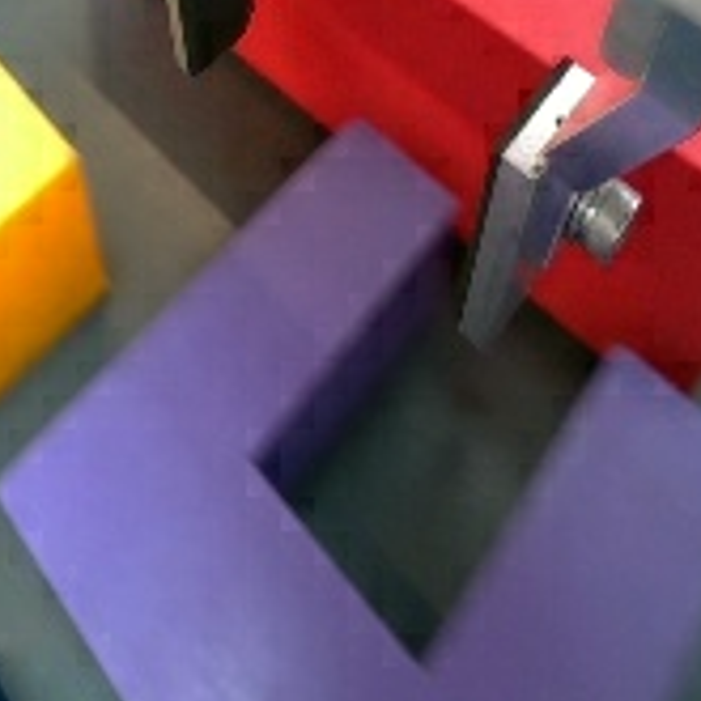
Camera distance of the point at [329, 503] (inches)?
approximately 5.9 inches

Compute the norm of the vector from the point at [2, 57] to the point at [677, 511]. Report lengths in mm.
approximately 209 millimetres

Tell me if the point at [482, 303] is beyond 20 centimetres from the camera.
no

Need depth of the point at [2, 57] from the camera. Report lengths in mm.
approximately 202 millimetres

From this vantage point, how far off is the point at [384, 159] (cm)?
approximately 15.3 centimetres

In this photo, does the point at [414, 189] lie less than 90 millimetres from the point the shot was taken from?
no

